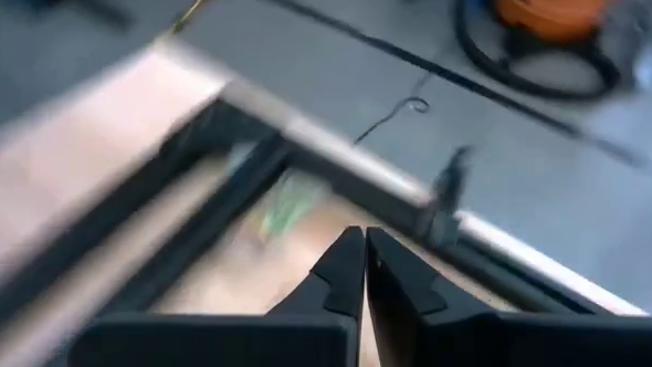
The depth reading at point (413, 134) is 1.46 m.
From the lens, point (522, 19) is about 1.72 m away.
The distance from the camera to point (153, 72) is 0.32 m.
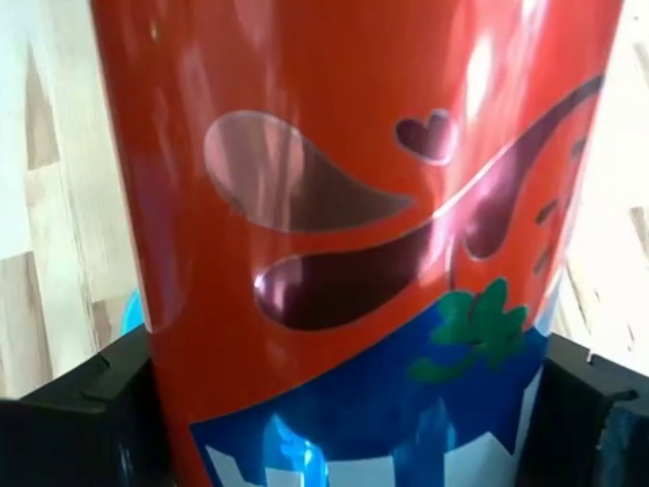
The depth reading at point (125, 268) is 0.34 m.
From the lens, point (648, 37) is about 0.32 m away.
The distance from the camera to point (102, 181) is 0.35 m.
